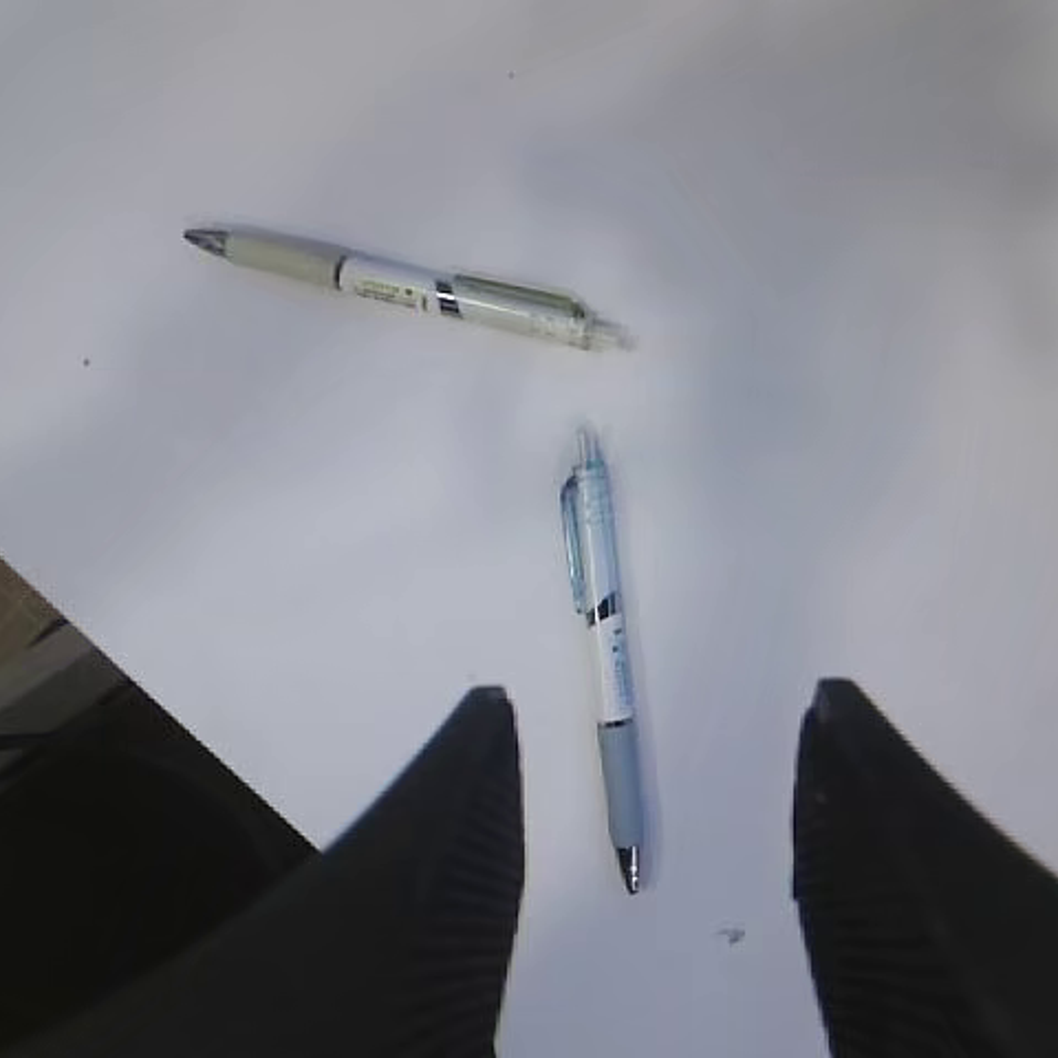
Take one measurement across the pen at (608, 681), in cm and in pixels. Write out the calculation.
True size: about 14.7 cm
Edges: (577, 440), (636, 891)
Size in the image = sqrt((636 - 577)^2 + (891 - 440)^2) = 455 px
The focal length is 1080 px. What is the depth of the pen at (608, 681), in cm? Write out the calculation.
Distance from the camera = focal length * true size / size in the image = 1080 * 14.7 / 455 = 34.9 cm
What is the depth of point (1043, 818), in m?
0.346
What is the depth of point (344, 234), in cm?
36.7
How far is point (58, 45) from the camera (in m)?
0.377
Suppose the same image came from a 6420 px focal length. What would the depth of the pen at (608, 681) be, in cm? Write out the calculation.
Distance from the camera = focal length * true size / size in the image = 6420 * 14.7 / 455 = 207.4 cm
